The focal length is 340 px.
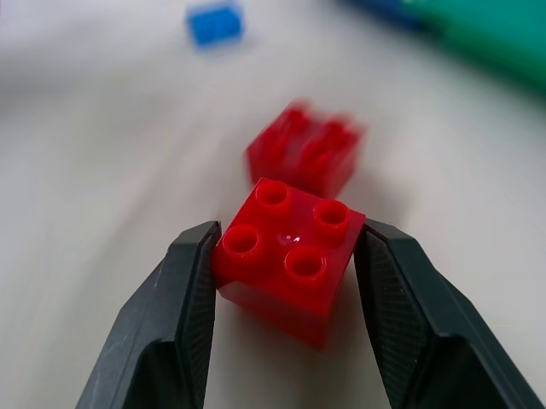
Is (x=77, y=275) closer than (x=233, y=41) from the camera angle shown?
Yes

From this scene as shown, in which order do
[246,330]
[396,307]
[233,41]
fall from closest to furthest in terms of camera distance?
[396,307] → [246,330] → [233,41]

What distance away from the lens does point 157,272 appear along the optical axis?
0.229 ft

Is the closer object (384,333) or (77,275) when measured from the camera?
(384,333)

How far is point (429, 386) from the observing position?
0.06m

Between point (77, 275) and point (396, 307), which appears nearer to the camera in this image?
point (396, 307)

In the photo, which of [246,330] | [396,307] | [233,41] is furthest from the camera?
[233,41]

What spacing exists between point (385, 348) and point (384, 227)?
3.0cm

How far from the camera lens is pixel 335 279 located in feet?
0.26

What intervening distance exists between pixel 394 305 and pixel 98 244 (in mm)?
101

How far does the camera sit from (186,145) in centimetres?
14.8

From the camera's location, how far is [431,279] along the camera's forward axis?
65mm

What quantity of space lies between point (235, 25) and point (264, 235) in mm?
162

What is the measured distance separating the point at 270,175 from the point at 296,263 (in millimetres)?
48

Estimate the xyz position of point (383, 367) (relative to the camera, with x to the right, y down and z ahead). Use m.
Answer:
(0.025, 0.036, 0.074)

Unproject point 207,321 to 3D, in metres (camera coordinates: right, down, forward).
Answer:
(-0.014, 0.027, 0.077)

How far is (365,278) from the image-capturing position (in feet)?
0.29

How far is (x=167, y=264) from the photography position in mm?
72

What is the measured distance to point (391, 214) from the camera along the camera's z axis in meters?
0.12

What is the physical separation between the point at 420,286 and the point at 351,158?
0.07 meters

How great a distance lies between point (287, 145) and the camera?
11.7 centimetres

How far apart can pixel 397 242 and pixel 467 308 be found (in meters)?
0.02

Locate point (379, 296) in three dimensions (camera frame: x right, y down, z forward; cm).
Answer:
(2.5, 2.1, 7.7)
